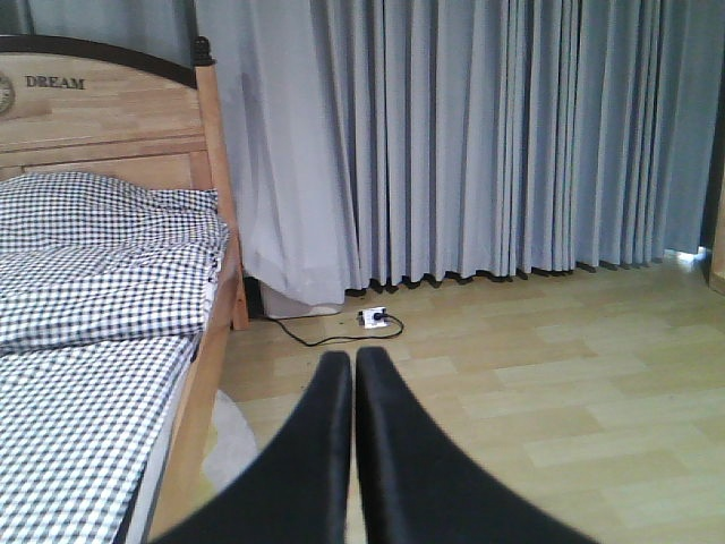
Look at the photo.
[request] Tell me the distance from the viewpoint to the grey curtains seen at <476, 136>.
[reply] ~2.39 m.
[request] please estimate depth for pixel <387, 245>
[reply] ~2.50 m.
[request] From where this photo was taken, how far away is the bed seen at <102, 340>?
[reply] ~1.20 m.
